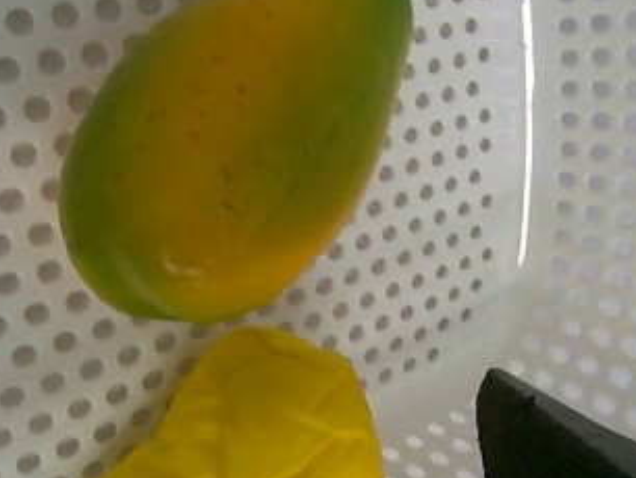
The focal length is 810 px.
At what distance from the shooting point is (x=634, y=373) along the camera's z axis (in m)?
0.31

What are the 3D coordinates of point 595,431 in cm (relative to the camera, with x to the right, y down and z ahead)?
(3.9, 2.7, 11.6)

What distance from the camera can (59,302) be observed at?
216 mm

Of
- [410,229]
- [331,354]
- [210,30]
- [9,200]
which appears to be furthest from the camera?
[410,229]

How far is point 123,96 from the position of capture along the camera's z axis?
0.17 meters

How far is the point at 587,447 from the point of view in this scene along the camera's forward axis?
107 millimetres

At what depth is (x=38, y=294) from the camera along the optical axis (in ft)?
0.69

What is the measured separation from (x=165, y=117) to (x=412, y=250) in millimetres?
143

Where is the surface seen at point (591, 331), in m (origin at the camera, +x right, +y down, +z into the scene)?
(0.105, 0.036, 0.322)

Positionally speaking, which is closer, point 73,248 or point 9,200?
point 73,248

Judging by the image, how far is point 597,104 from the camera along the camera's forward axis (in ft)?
0.98

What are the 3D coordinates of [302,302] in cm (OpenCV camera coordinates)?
(-0.6, 2.1, 26.7)

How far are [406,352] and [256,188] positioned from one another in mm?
144

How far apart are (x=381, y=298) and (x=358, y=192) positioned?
93mm

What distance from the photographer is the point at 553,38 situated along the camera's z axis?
0.30 metres

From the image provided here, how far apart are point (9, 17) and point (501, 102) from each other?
17.9 centimetres

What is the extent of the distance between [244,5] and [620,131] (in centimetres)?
16.7

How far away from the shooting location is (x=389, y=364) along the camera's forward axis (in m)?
0.30

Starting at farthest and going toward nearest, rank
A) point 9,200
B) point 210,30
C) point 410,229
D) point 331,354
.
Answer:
1. point 410,229
2. point 331,354
3. point 9,200
4. point 210,30

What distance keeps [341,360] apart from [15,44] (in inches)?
4.71

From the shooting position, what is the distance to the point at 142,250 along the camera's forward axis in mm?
169

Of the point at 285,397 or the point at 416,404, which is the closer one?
the point at 285,397

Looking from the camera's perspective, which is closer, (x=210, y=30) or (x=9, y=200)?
(x=210, y=30)
